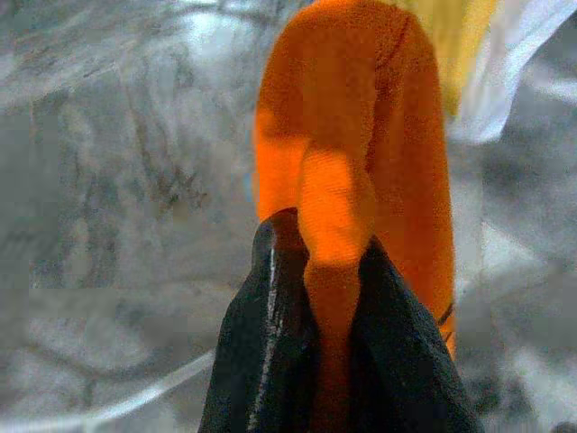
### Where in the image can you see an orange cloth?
352,171

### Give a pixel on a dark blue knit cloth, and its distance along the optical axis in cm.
I can't see the dark blue knit cloth here.

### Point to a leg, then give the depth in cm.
This photo doesn't show any leg.

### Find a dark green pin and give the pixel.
I'd need a view that shows the dark green pin, and this one doesn't.

